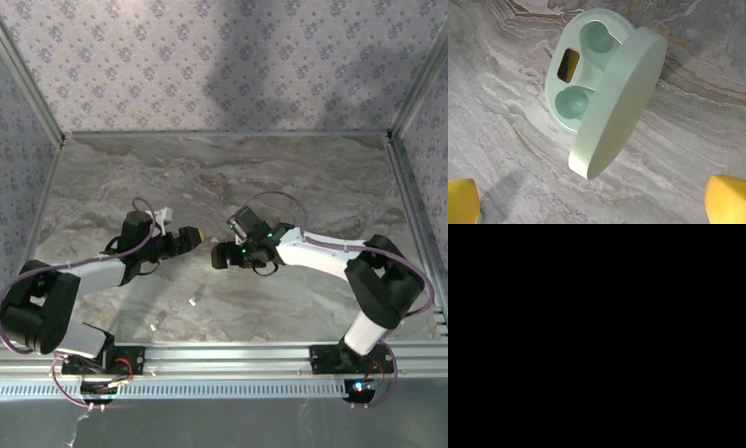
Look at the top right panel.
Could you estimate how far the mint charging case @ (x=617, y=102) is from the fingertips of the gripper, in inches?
Around 1.3 in to the mint charging case @ (x=617, y=102).
